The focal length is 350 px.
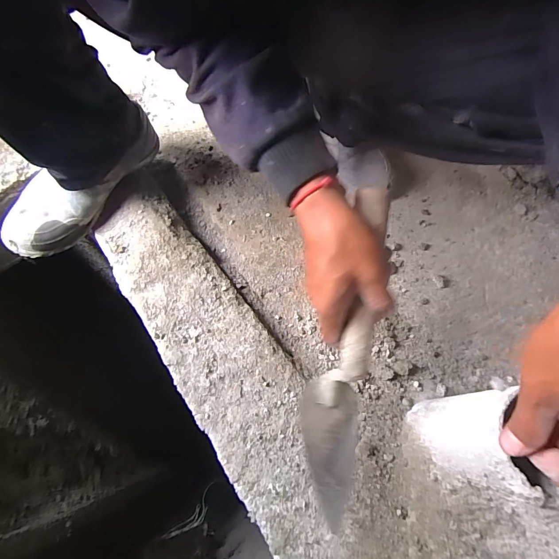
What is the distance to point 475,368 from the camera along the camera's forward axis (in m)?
0.48

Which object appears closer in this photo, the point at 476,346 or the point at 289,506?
the point at 289,506

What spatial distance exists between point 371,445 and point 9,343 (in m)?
0.69

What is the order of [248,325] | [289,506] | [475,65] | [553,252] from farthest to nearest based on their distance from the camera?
[553,252]
[248,325]
[289,506]
[475,65]

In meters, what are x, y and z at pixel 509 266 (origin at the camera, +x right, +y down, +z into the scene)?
(0.362, -0.020, 0.552)

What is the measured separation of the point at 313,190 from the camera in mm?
291

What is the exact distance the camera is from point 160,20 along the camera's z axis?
0.26 m

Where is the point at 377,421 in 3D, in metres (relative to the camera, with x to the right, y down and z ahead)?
(0.121, 0.176, 0.433)

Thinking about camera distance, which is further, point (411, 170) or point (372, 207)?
point (411, 170)

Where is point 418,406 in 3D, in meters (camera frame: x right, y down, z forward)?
(0.171, 0.157, 0.431)

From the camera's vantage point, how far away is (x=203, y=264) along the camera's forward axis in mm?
493

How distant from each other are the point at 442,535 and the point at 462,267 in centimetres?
35.9

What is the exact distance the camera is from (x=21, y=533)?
421mm

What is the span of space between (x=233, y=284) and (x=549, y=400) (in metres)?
0.37

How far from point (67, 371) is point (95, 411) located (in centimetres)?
12.3

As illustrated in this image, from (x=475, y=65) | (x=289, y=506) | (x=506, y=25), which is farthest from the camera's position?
(x=289, y=506)

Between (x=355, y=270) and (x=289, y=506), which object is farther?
(x=289, y=506)

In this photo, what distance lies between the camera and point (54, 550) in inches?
18.13

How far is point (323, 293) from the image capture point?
11.95 inches

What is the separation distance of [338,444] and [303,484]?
0.07 m

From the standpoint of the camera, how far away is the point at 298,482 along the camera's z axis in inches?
15.15

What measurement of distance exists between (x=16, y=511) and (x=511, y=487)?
22.21 inches

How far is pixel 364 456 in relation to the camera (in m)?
0.40
